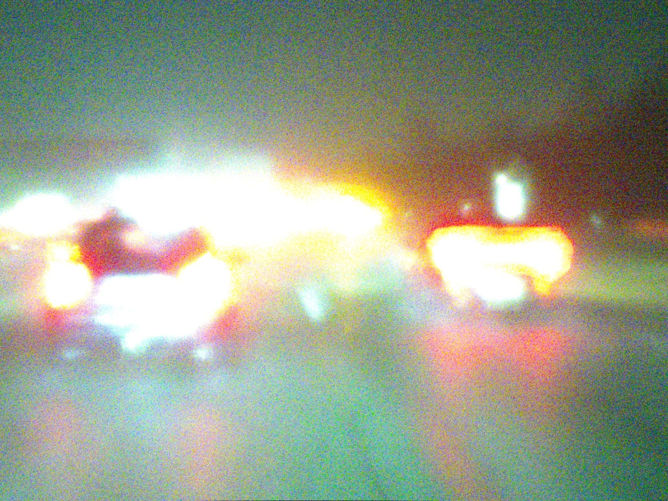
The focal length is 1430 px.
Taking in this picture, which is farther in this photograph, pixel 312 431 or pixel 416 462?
pixel 312 431

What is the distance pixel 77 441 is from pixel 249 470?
1433mm

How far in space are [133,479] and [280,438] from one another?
160cm

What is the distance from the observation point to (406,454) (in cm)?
861

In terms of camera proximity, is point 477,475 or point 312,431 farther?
point 312,431

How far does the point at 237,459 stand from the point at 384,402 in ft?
8.11

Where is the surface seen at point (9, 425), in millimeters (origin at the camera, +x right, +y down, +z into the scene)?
(-2139, 1147, 9410)

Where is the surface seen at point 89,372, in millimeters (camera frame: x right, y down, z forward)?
(-1970, 973, 11484)

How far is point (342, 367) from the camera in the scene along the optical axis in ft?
42.1

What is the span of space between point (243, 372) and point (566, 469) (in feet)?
15.3

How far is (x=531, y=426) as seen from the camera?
31.9ft

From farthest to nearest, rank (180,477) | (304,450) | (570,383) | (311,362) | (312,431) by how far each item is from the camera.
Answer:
(311,362), (570,383), (312,431), (304,450), (180,477)

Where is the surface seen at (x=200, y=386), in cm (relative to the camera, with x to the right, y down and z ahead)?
(-107, 107, 1137)

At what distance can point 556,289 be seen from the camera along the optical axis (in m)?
17.5

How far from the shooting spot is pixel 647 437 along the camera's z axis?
9.28 m

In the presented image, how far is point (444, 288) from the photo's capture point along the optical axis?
58.2 ft

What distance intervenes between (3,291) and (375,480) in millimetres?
4685

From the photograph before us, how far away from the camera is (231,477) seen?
7959 millimetres

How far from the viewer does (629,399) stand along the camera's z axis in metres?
11.2

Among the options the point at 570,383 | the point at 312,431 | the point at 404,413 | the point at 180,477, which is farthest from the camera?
the point at 570,383

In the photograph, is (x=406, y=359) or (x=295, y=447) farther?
(x=406, y=359)

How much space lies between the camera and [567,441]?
909 centimetres

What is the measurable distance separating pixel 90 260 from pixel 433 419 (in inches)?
127
